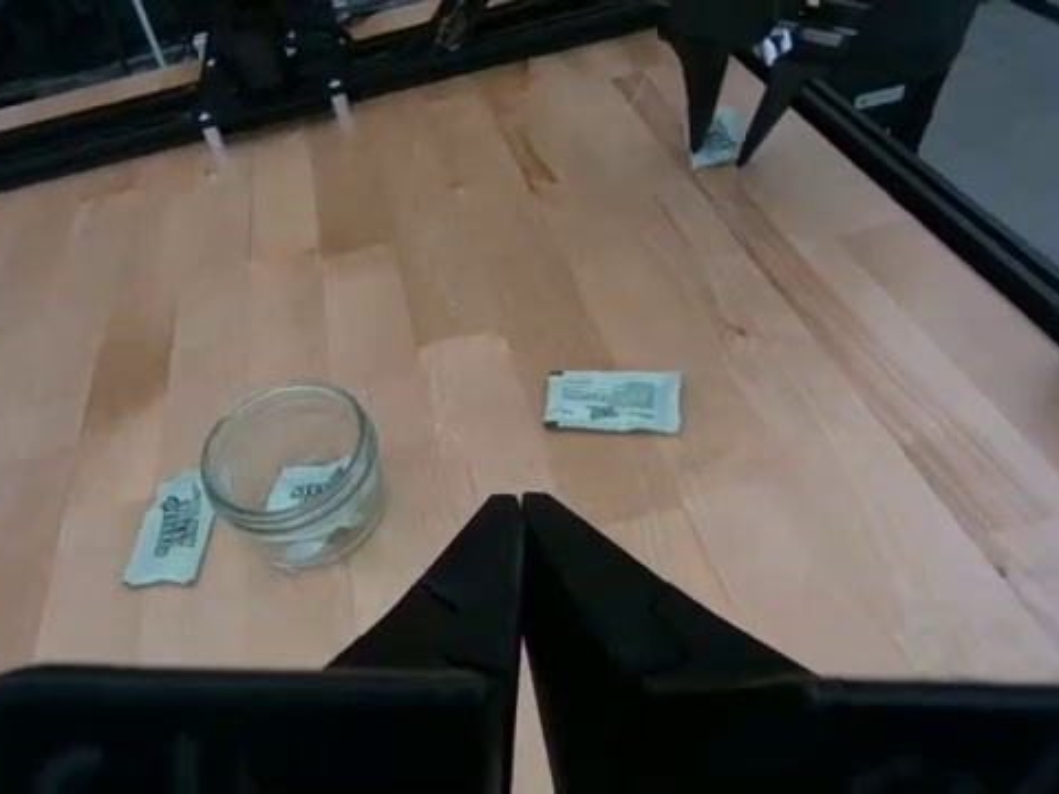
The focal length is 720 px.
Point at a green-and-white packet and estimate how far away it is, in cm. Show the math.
Location: (596, 400)
Endpoints: (548, 398), (678, 403)
Apparent size = √((678 - 548)² + (403 - 398)²) = 130 px
Real size ≈ 6.0 cm
Depth = focal length · real size / apparent size = 720 · 6.0 / 130 = 33.2 cm
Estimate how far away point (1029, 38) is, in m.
1.992
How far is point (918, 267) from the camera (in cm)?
36.3
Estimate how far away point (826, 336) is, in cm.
34.3
